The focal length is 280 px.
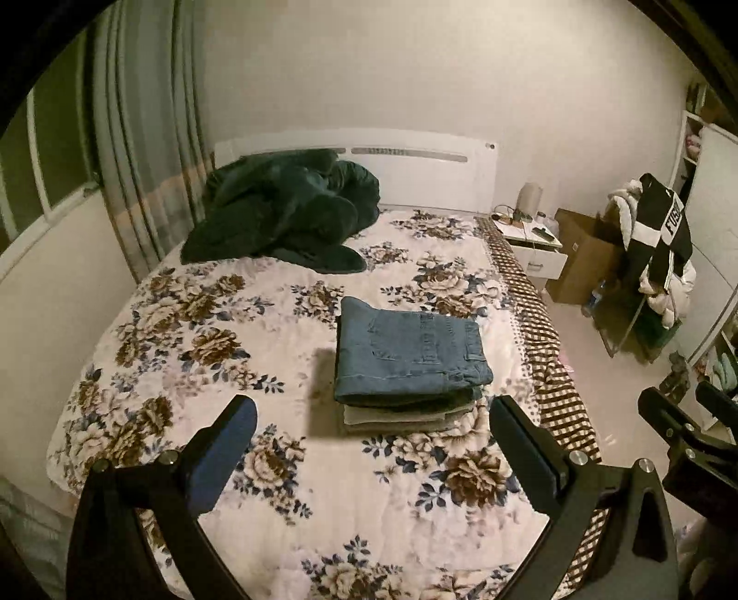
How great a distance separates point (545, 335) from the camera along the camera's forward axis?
2.995 feet

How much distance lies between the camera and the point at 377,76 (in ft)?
4.307

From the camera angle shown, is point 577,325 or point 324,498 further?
point 577,325

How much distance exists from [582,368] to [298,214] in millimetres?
1900

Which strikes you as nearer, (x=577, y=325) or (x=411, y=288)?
(x=411, y=288)

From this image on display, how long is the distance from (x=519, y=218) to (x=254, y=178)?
5.680 feet

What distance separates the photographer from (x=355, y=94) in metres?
1.406

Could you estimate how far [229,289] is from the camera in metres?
1.064

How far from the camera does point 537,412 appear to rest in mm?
682

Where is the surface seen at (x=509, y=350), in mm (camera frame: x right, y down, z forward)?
(471, 127, 864)

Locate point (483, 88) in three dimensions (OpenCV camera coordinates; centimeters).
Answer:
(72.7, -143.6, 128.1)

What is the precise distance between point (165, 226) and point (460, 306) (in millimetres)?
1741

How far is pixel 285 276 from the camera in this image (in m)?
1.143

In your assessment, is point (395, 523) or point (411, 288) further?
point (411, 288)

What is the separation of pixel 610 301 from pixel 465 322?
2.046 meters

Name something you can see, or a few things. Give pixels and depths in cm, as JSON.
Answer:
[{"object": "folded blue jeans", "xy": [407, 352], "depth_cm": 58.8}, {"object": "crumpled dark green blanket", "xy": [286, 217], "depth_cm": 111.7}, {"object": "white headboard", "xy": [415, 171], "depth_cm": 166.6}, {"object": "floral bedspread", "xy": [194, 333], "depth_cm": 88.3}]

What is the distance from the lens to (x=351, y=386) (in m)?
0.516

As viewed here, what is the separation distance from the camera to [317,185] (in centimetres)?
118.0
